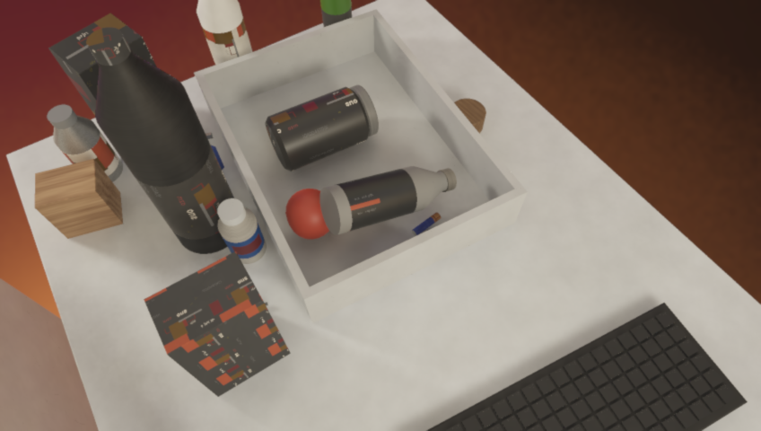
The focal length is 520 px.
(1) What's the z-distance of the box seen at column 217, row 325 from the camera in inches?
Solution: 18.2 inches
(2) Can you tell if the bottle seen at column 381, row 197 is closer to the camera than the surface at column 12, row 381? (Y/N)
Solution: Y
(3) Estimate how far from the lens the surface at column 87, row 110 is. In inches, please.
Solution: 68.1 inches
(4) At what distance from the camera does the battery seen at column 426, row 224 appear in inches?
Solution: 27.1 inches
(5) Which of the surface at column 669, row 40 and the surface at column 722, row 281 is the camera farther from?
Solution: the surface at column 669, row 40
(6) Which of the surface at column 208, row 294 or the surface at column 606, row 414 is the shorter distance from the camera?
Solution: the surface at column 208, row 294
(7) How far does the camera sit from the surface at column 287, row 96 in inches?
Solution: 32.5 inches
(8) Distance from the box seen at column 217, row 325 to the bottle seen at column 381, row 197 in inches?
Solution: 9.6 inches
